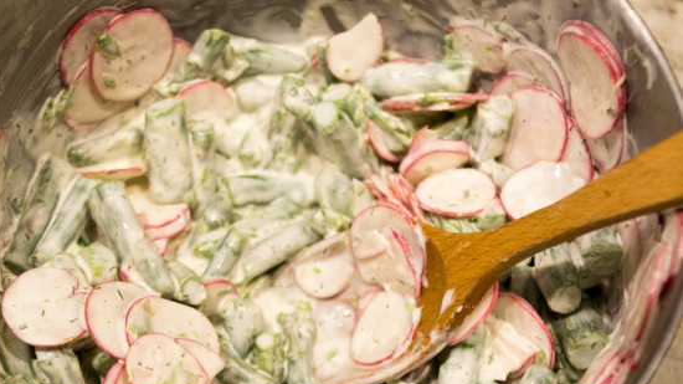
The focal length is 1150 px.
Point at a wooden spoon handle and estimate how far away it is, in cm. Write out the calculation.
Position in the image: (597, 204)
Edges: (493, 254), (682, 162)
Span in pixels = sqrt((682 - 493)^2 + (254 - 162)^2) = 210 px
True span: about 6.5 cm
Depth = focal length * true span / span in pixels = 1150 * 6.5 / 210 = 35.6 cm
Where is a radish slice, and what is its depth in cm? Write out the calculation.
Position in the image: (592, 77)
Edges: (578, 21), (606, 133)
Span in pixels = sqrt((606 - 578)^2 + (133 - 21)^2) = 115 px
True span: about 4.2 cm
Depth = focal length * true span / span in pixels = 1150 * 4.2 / 115 = 42.0 cm
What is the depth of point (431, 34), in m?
0.477
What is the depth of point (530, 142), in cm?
45.6
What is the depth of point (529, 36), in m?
0.445
